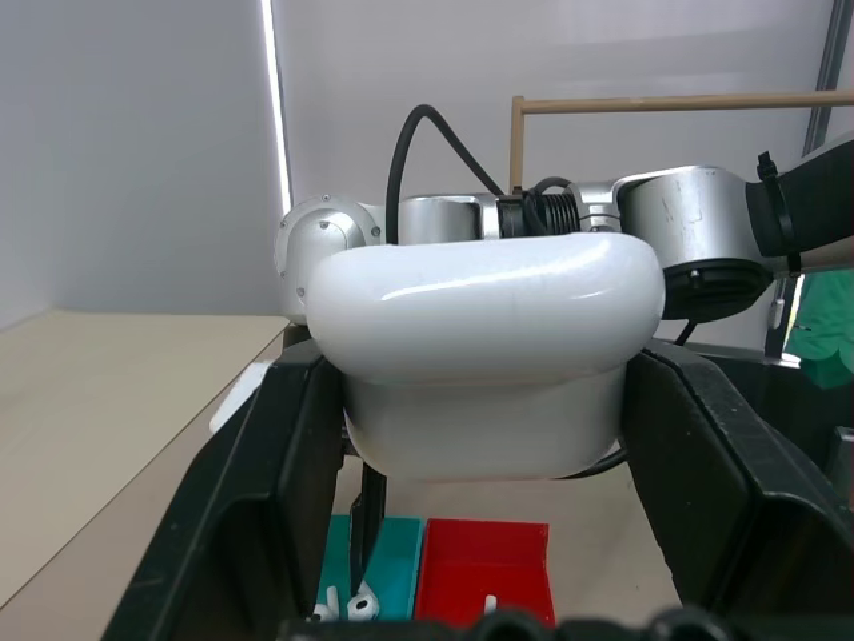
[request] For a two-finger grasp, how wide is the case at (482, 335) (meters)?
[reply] 0.045 meters
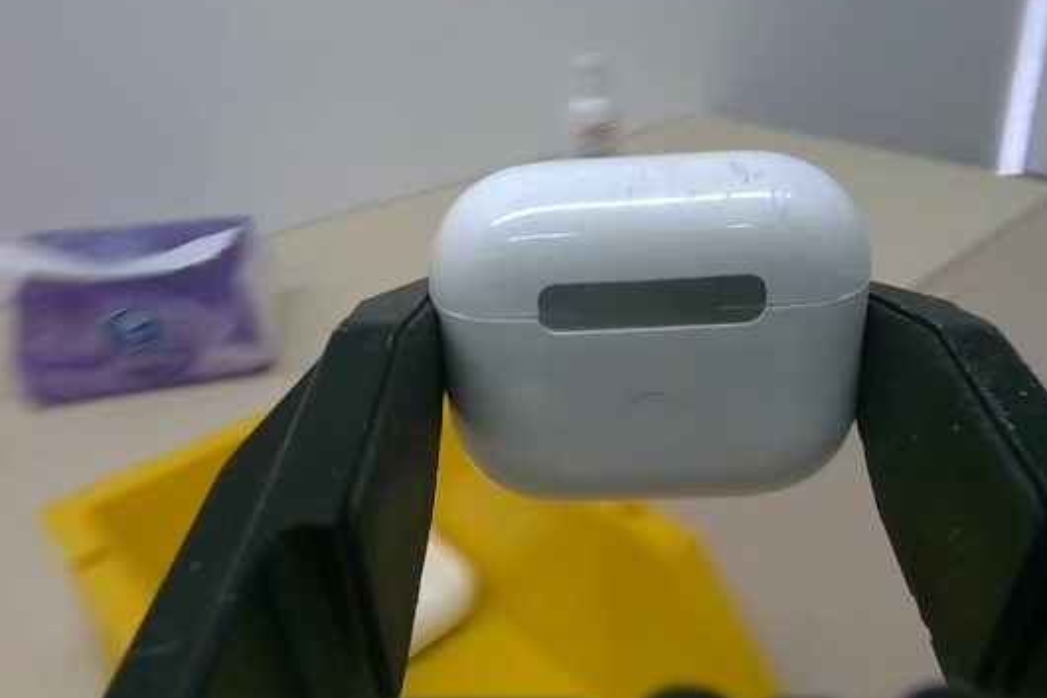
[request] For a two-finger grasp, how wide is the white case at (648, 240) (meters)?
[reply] 0.047 meters
